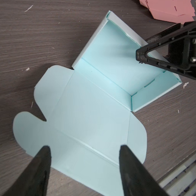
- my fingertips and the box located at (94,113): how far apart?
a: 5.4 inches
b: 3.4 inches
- a
